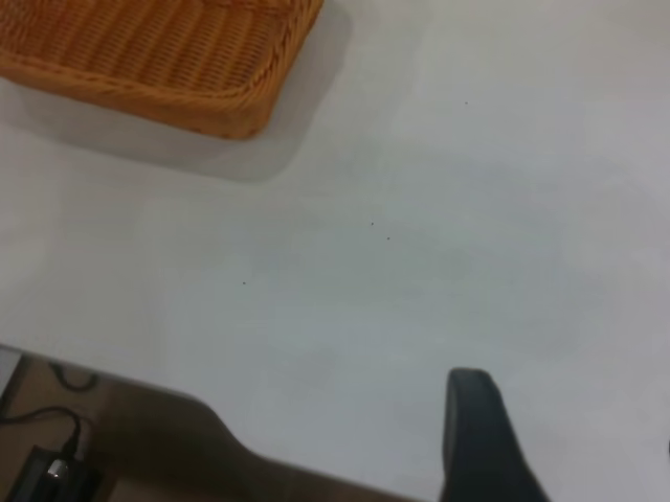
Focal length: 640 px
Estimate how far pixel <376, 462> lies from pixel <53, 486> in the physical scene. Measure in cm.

84.9 cm

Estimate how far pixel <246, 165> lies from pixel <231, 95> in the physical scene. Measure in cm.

8.5 cm

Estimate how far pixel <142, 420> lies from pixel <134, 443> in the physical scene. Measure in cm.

4.1 cm

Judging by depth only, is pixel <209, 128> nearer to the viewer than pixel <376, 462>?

No

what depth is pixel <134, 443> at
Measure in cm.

113.1 cm

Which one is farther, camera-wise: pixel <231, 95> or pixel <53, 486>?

Pixel <53, 486>

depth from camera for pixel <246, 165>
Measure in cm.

49.5 cm

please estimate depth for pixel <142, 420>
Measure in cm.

114.7 cm

